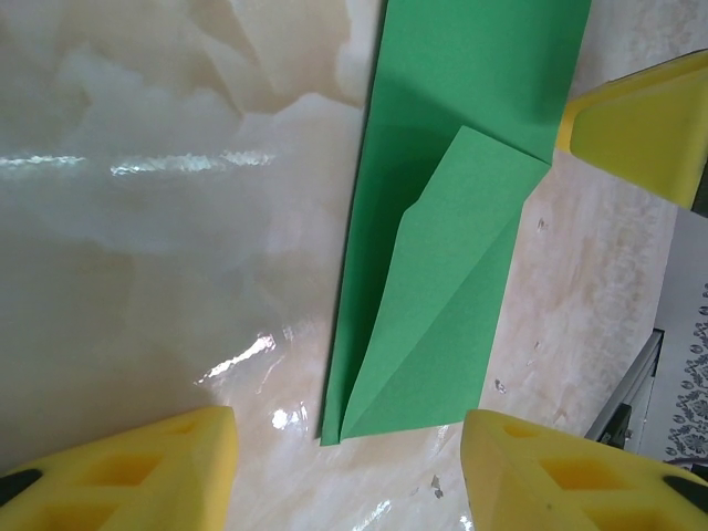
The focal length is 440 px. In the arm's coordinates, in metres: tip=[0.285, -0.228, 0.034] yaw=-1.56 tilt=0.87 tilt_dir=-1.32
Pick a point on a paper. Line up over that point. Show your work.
Paper: pixel (478, 66)
Where the gripper would land: (286, 393)
Gap right in the image ≈ 0.074 m
Gap up in the image ≈ 0.082 m
Image right, in the arm's axes = (cos(yaw), sin(yaw)) = (cos(-1.56), sin(-1.56)) = (0.011, -1.000)
Image up, in the arm's axes = (-sin(yaw), cos(yaw)) = (1.000, 0.011)
Move = gap right × image right + gap up × image up = 0.074 × (0.011, -1.000) + 0.082 × (1.000, 0.011) = (0.083, -0.073) m
Goal = tip + move = (0.285, -0.228) + (0.083, -0.073) = (0.368, -0.301) m
Distance to move = √(0.083² + (-0.073)²) = 0.111 m
Lined up to begin with (within 0.02 m)? 0.111 ≥ 0.02, so no
